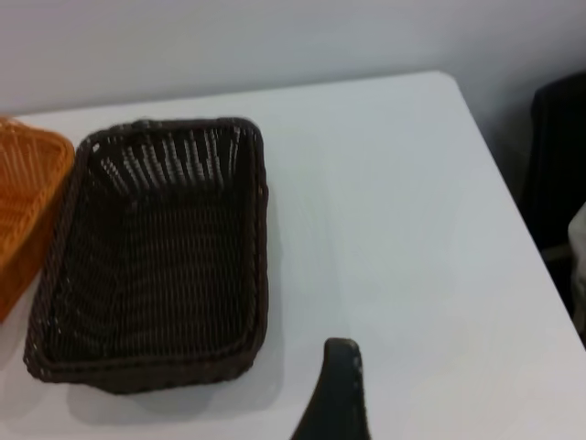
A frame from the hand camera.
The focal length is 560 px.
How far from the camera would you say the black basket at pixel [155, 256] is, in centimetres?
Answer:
60.7 centimetres
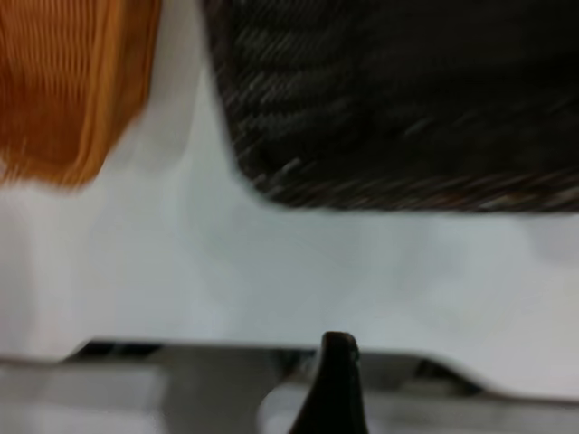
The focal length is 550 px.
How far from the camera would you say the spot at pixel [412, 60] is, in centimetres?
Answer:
30.9 centimetres
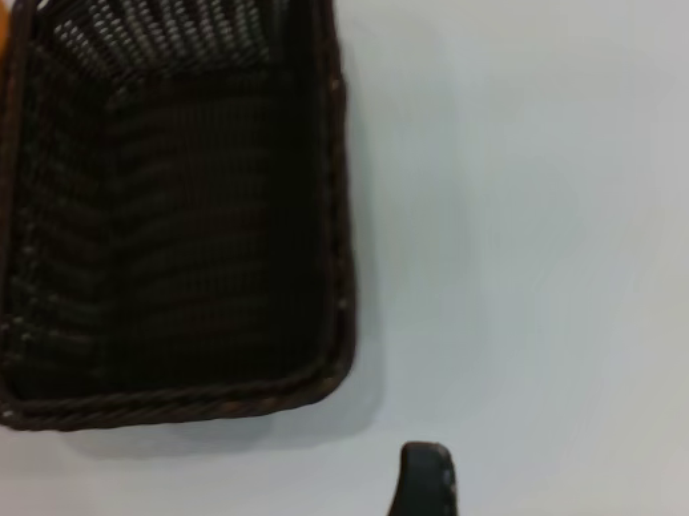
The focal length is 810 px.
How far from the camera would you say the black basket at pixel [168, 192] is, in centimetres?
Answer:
54.3 centimetres
